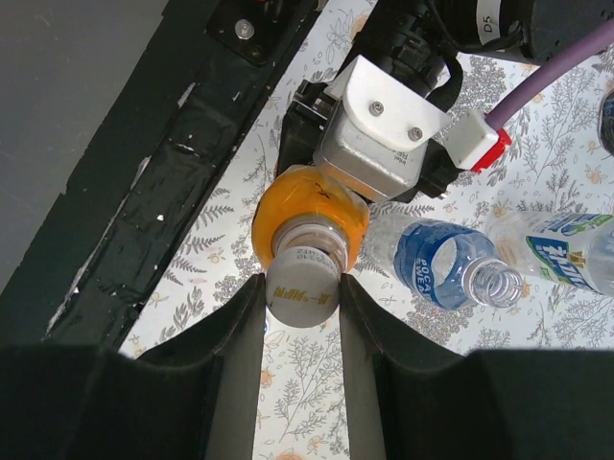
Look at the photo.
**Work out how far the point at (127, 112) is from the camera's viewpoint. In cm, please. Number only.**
37.7

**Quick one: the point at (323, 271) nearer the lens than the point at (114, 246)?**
Yes

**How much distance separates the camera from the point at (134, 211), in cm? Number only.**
38.7

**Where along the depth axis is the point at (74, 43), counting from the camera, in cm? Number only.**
36.4

